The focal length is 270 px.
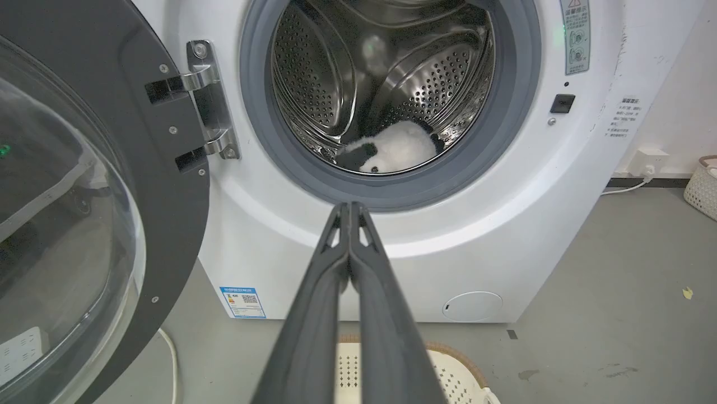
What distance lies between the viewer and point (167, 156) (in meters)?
0.288

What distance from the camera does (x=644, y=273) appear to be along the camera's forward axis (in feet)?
2.362

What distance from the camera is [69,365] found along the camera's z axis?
9.15 inches

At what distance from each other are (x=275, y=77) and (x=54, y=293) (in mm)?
348

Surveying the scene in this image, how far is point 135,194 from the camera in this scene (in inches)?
10.67

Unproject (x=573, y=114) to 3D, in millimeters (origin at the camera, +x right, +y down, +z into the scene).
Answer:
(266, -123, 330)

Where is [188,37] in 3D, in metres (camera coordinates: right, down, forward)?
(-0.188, -0.196, 0.298)

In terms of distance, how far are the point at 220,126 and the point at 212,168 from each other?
0.062m

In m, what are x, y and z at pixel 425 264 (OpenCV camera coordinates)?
(0.116, 0.086, 0.470)

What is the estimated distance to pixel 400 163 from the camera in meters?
0.493

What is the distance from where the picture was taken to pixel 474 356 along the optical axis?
1.845 feet

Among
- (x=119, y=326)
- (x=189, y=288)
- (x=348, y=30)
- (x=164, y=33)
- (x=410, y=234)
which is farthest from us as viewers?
(x=189, y=288)

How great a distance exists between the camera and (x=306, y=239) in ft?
1.510

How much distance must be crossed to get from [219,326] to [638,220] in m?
1.308

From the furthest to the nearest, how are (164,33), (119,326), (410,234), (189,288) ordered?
(189,288), (410,234), (164,33), (119,326)

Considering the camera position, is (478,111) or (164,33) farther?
(478,111)

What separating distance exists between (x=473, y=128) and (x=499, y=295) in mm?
327

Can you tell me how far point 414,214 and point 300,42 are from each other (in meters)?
0.294

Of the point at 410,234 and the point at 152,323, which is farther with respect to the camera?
the point at 410,234

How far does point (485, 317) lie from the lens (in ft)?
1.889

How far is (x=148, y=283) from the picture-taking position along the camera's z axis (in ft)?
1.012

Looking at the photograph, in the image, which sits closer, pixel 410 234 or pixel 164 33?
pixel 164 33

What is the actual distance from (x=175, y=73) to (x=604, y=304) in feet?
3.114
